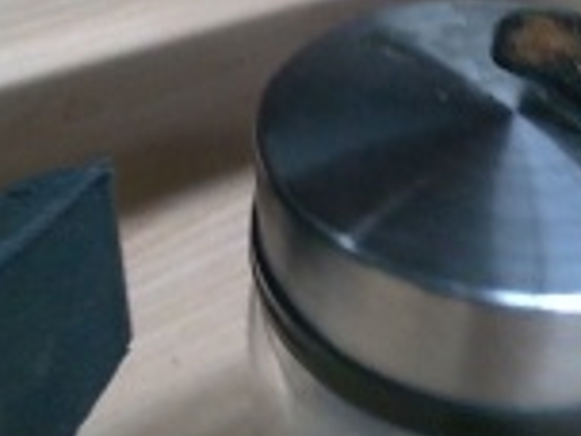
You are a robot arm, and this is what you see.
The camera is separated from the surface at [166, 334] by 154 mm.
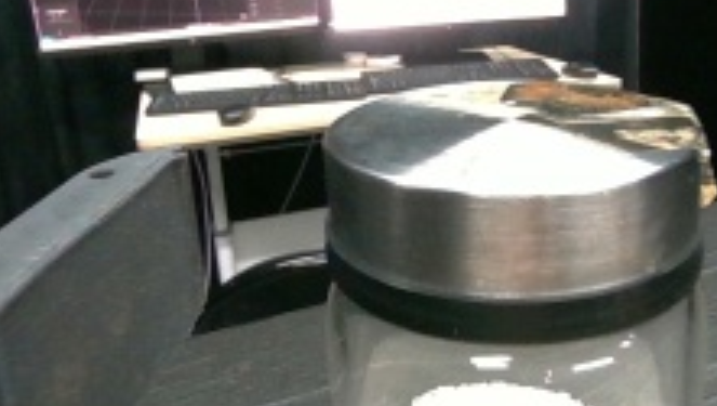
The camera is separated from the white-powder jar at [514, 290] by 97 mm.
